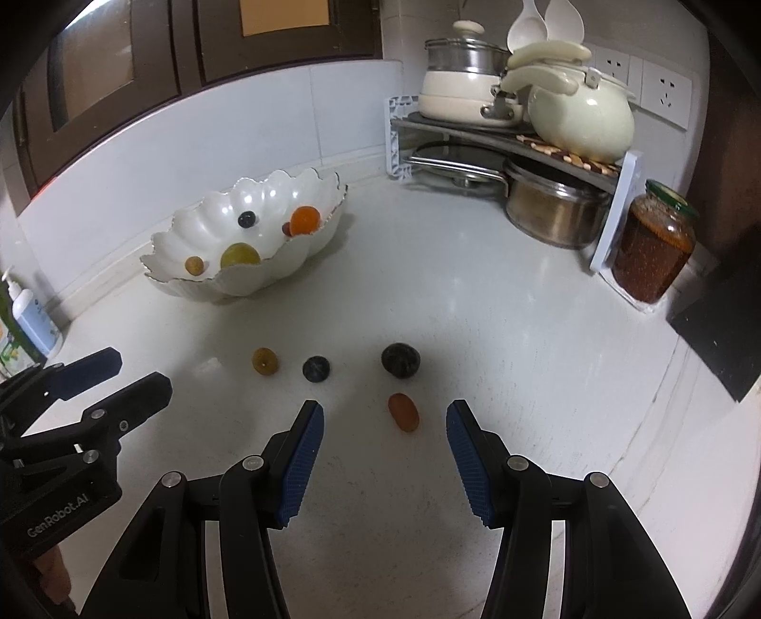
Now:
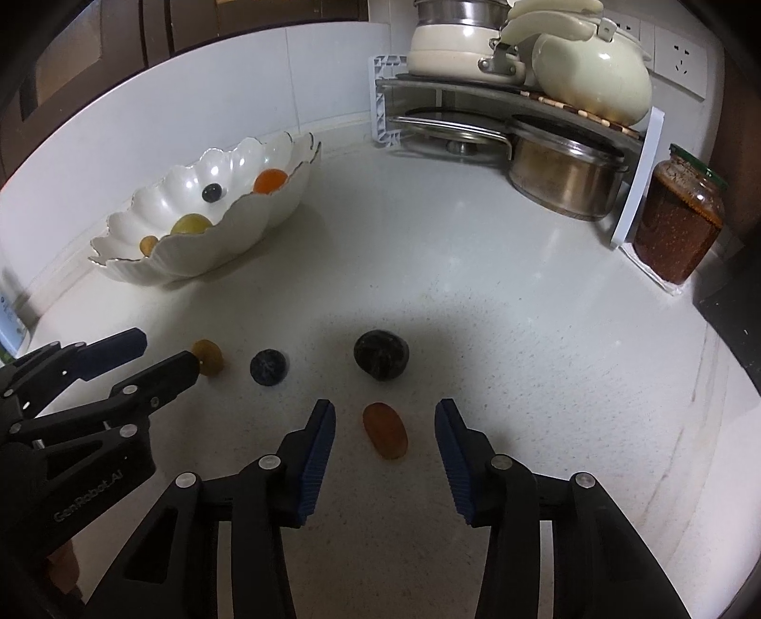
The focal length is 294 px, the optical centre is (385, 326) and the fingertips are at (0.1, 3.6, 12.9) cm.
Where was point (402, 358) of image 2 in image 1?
[415, 363]
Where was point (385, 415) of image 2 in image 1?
[405, 402]
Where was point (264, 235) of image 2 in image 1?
[303, 264]
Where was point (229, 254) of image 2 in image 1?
[274, 279]
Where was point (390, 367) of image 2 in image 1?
[407, 369]
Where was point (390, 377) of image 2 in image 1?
[407, 376]
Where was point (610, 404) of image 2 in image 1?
[583, 402]
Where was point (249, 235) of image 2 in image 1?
[293, 266]
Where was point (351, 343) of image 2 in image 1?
[379, 352]
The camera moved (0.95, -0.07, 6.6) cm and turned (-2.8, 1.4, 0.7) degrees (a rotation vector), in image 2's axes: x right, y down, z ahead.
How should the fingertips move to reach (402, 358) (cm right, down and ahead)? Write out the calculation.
Same point in image 1: (415, 363)
Lens distortion: too large to triangulate
Depth ~ 15.3 cm
Right of the camera = (x - centre x) * depth / focal length = (402 - 385) * 15.3 / 294 = 0.9 cm
Down from the camera = (y - centre y) * depth / focal length = (358 - 326) * 15.3 / 294 = 1.7 cm
From the fingertips = (right, down, depth) - fingertips = (0.9, 1.7, 15.3) - (0.1, 3.6, 12.9) = (0.8, -1.9, 2.4) cm
If I closed now, would that point be between the fingertips? no
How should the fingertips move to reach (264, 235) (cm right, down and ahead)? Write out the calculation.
Same point in image 1: (303, 264)
Lens distortion: too large to triangulate
Depth ~ 24.3 cm
Right of the camera ~ -11.0 cm
Down from the camera ~ -8.3 cm
From the fingertips = (right, down, depth) - fingertips = (-11.0, -8.3, 24.3) - (0.1, 3.6, 12.9) = (-11.1, -11.9, 11.4) cm
If I closed now, would that point be between the fingertips? no
